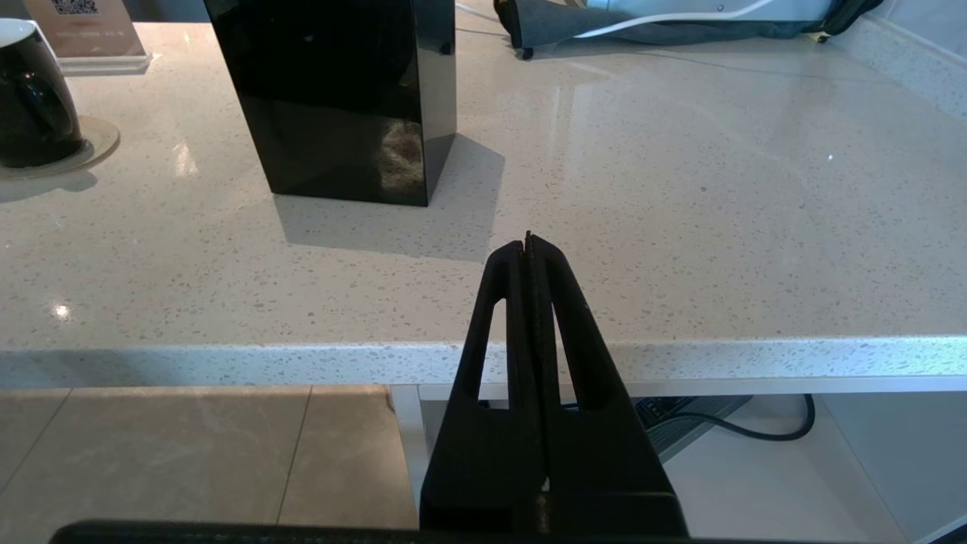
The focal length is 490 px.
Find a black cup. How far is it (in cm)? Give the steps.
Pixel: (30, 99)
Edge pixels: (43, 34), (43, 165)
Apparent span = 165 - 34 = 131 px
True span: about 10.4 cm
Distance from the camera = focal length * true span / apparent span = 490 * 10.4 / 131 = 38.9 cm
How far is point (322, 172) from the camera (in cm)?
36.6
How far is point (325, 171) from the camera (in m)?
0.365
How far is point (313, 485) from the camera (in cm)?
105.7
